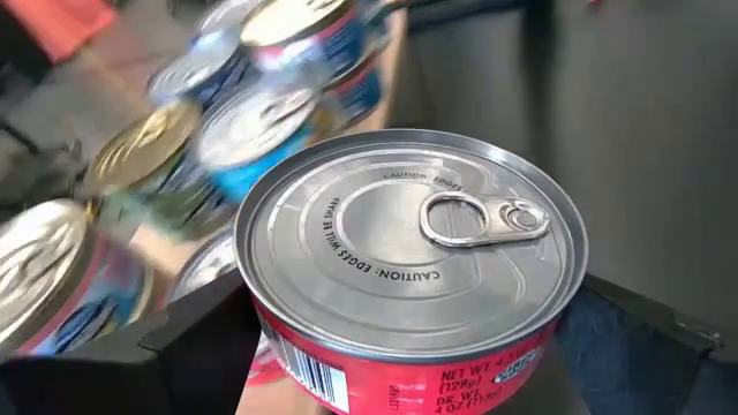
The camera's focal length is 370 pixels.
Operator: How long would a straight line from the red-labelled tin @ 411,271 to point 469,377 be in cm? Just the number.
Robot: 2.4
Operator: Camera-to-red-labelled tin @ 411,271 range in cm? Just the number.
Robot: 8.4
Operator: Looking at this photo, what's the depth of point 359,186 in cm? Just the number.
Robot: 10.6
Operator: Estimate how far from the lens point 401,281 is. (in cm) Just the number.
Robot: 8.1
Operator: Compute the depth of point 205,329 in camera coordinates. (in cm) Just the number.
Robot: 7.3
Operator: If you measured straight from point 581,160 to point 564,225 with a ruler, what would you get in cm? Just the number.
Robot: 33.2
